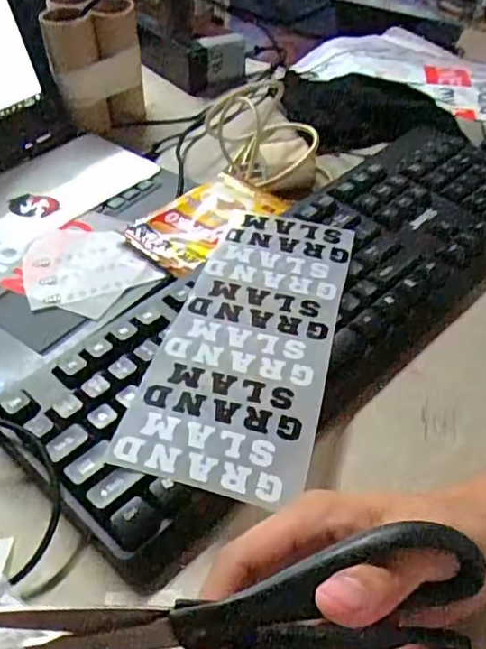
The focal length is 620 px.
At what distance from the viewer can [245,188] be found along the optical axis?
1.663 ft

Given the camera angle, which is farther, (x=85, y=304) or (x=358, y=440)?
(x=85, y=304)

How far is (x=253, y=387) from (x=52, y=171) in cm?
29.4

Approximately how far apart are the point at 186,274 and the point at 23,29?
270mm

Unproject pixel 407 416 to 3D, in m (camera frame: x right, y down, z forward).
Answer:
(0.097, 0.055, 0.363)

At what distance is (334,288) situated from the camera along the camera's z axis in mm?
408

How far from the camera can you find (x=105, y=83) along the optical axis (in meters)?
0.58

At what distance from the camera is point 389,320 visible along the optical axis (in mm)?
402

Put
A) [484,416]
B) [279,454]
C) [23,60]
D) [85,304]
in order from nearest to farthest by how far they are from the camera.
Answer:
[279,454] < [484,416] < [85,304] < [23,60]

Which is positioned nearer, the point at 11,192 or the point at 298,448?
the point at 298,448

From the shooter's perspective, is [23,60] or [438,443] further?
[23,60]

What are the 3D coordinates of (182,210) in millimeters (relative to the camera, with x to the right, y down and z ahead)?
(-46, -86, 477)

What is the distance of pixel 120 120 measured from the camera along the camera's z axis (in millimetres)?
605

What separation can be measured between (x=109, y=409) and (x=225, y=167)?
28.5cm

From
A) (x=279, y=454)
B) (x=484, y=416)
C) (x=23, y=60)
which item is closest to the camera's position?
(x=279, y=454)

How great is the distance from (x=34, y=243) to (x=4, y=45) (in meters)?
0.20

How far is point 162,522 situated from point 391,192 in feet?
1.02

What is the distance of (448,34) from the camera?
236.3 centimetres

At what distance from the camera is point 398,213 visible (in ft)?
1.55

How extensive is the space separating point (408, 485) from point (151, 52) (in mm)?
527

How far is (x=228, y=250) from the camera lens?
1.404 ft

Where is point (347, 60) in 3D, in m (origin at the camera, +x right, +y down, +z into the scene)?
(0.155, -0.390, 0.939)

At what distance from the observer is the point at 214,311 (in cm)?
38.9
